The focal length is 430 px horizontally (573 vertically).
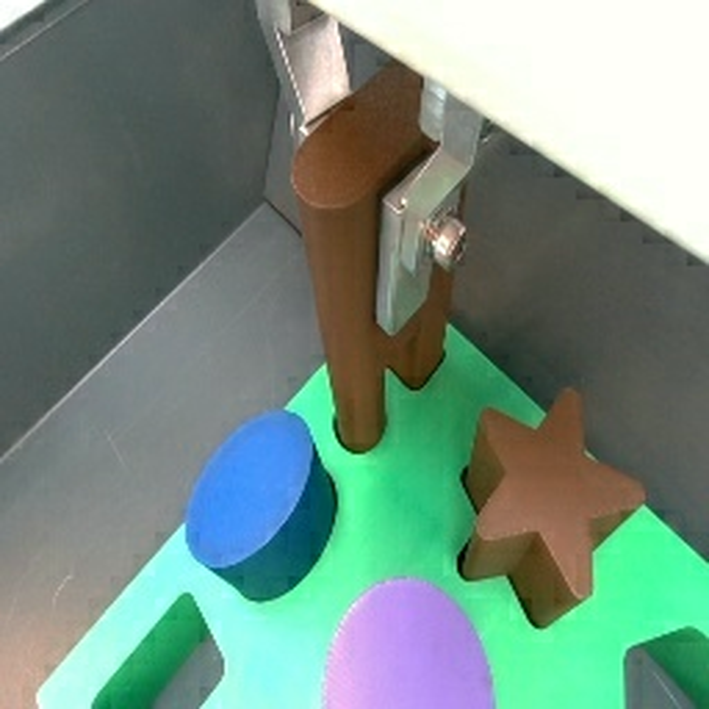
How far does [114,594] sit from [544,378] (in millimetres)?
258

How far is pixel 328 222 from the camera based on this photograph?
11.0 cm

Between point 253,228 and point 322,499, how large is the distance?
221 mm

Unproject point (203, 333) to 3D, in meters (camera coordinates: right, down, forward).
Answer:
(-0.104, -0.011, 0.315)

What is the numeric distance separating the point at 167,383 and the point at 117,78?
0.15 m

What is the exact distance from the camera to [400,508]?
0.19 meters

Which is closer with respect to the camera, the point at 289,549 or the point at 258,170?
the point at 289,549

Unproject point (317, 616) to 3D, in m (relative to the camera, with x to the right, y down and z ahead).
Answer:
(-0.012, 0.081, 0.178)

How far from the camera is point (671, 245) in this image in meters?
0.19

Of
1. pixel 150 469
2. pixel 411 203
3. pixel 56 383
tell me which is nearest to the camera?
pixel 411 203

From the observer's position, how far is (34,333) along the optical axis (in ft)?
0.94

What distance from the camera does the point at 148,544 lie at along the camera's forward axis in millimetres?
257

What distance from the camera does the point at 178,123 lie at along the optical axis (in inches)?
11.90

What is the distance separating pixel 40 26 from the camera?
0.792ft

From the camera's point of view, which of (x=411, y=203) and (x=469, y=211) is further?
(x=469, y=211)

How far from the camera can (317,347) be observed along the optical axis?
29.7 centimetres

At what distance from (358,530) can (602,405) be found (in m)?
0.13

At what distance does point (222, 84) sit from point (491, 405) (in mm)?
254

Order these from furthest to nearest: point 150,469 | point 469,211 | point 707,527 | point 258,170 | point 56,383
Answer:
point 258,170 > point 56,383 > point 150,469 > point 469,211 > point 707,527

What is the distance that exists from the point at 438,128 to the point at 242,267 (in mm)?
253

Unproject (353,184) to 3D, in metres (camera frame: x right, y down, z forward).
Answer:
(0.002, -0.032, 0.109)

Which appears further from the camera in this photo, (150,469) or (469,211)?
(150,469)

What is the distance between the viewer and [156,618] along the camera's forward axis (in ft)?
0.61
